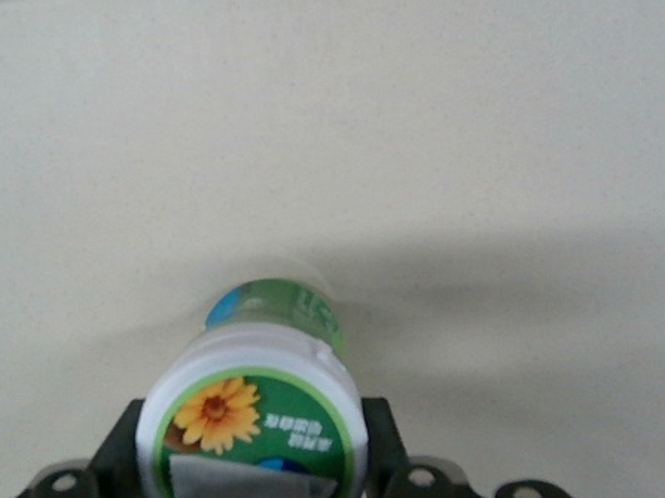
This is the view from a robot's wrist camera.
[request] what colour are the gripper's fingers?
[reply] black
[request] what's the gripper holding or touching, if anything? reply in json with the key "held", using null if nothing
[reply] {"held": "white and green container with a round lid"}
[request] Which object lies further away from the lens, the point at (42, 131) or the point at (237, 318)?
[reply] The point at (42, 131)
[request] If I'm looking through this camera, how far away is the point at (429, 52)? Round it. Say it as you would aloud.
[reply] Twenty-one centimetres
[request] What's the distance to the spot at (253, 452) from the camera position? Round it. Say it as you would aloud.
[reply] Thirteen centimetres
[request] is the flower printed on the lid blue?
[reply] no, it's yellow-orange
